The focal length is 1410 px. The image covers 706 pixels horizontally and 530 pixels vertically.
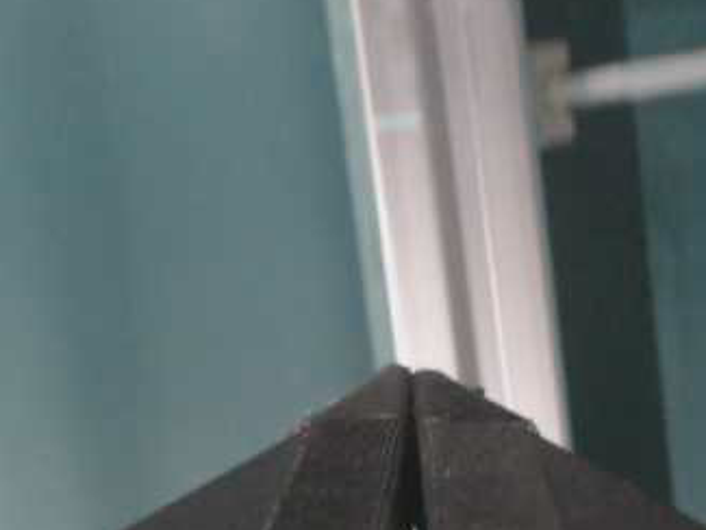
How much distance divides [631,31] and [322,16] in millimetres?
65

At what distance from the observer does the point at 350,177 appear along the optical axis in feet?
1.010

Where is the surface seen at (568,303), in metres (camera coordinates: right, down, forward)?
(0.047, 0.008, 0.306)

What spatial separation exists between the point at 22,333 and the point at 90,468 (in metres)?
0.035

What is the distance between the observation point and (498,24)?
244mm

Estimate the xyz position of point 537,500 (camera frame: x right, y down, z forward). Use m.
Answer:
(0.014, 0.018, 0.106)

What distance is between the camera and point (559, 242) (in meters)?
0.305

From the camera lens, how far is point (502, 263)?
0.248 meters

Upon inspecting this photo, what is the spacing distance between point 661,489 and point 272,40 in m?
0.130

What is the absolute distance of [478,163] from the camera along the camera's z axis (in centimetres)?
24.7

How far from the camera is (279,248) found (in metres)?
0.312

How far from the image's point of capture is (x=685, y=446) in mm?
307

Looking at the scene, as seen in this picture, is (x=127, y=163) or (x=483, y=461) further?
(x=127, y=163)

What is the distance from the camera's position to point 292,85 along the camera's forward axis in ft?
1.008

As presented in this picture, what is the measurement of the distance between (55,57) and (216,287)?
2.41 inches

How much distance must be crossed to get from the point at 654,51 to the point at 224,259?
103mm

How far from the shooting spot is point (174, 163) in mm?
314

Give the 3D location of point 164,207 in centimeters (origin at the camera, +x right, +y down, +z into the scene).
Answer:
(-4.2, -1.3, 31.5)

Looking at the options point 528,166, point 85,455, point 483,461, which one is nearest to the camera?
point 483,461

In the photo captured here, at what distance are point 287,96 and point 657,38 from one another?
7.9 centimetres

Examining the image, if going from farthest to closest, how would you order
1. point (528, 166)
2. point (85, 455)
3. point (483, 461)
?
point (85, 455) → point (528, 166) → point (483, 461)

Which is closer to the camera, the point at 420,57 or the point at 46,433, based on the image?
the point at 420,57

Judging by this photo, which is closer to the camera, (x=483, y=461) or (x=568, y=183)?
(x=483, y=461)
